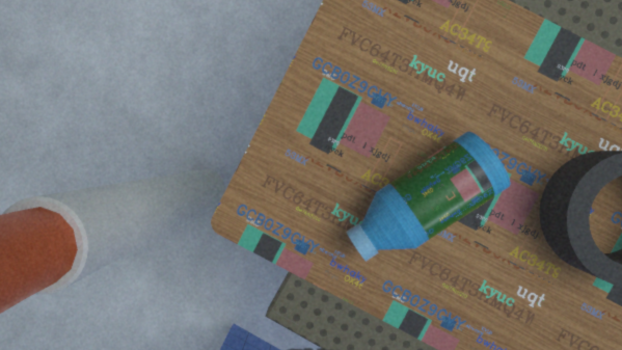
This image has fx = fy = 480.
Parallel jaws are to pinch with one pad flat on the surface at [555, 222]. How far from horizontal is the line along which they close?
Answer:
Around 0 degrees.
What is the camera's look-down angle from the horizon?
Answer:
Around 87 degrees.
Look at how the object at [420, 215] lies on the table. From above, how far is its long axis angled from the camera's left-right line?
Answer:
Around 34 degrees.
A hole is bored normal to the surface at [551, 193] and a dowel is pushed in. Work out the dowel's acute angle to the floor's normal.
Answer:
Around 90 degrees.
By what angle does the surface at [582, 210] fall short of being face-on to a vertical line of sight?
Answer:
Around 0 degrees.
